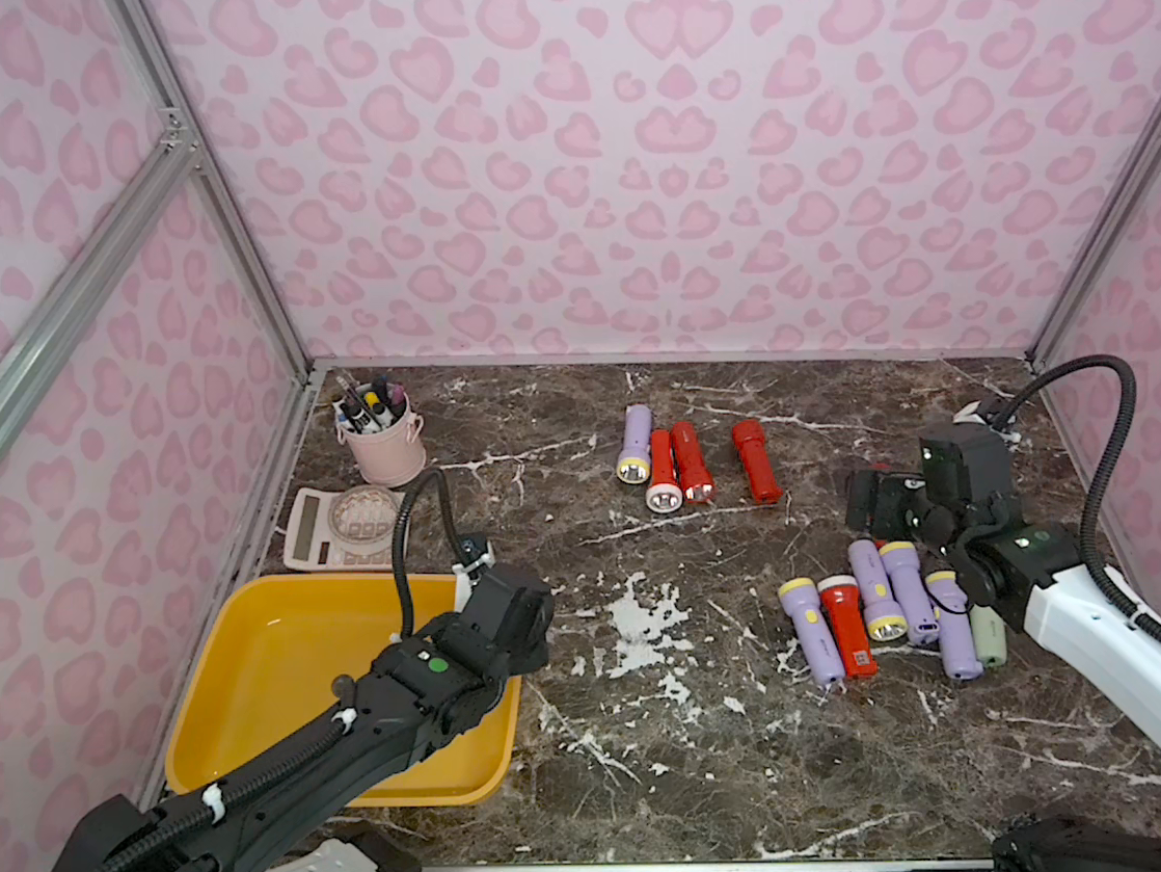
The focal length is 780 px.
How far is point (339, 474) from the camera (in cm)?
109.9
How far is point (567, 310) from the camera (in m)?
1.201
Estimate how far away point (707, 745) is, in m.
0.857
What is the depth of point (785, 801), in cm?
82.1
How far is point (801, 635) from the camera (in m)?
0.915
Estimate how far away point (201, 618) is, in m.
1.011
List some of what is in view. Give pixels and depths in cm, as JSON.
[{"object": "red flashlight", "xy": [748, 434], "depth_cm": 109.9}, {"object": "pink pen cup", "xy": [390, 456], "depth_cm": 105.6}, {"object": "red flashlight front", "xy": [845, 612], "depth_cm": 92.9}, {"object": "purple flashlight", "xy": [800, 598], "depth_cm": 93.2}]
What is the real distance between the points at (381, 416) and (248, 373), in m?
0.288
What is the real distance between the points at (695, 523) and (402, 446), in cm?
40.4
